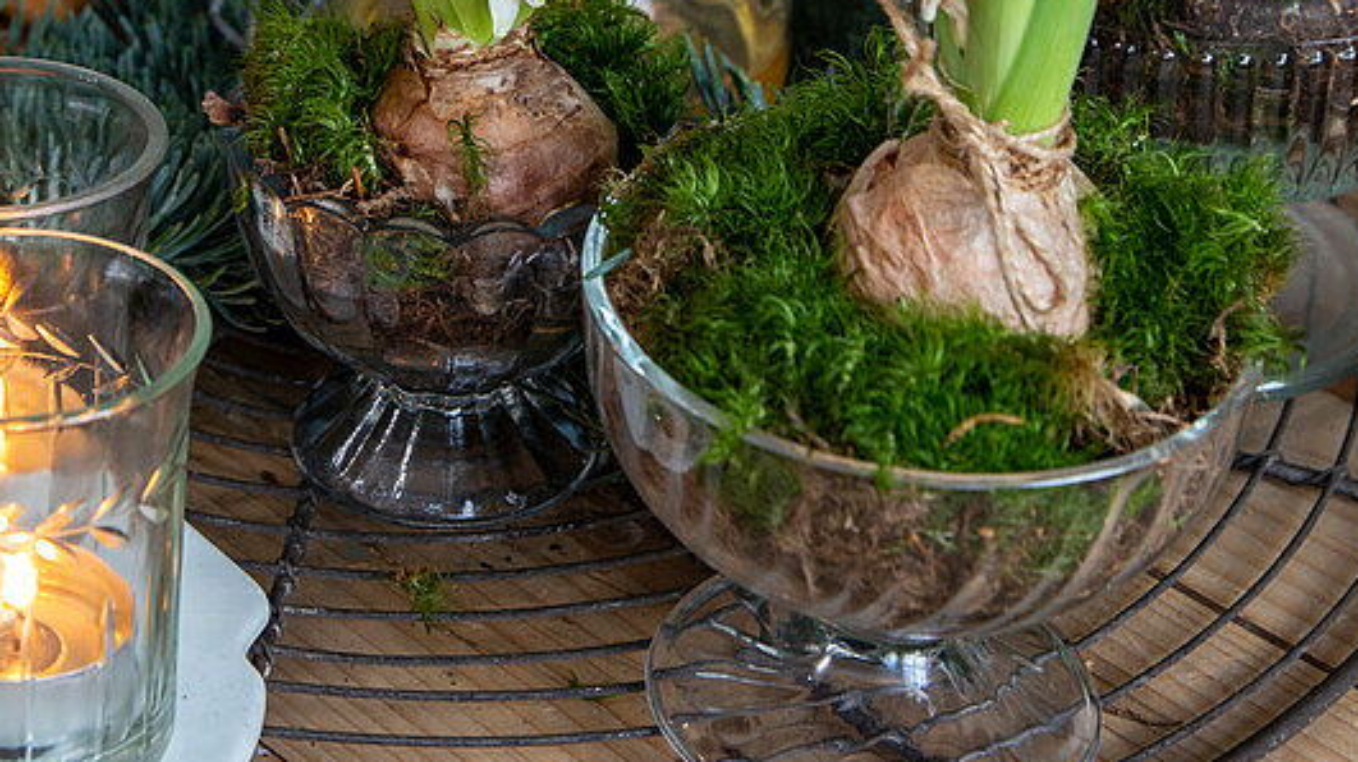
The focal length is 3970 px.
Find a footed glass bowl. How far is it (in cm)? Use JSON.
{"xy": [883, 602], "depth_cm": 82.1}
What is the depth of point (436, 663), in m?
0.894
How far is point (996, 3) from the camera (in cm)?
80.6
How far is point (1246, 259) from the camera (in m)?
0.844
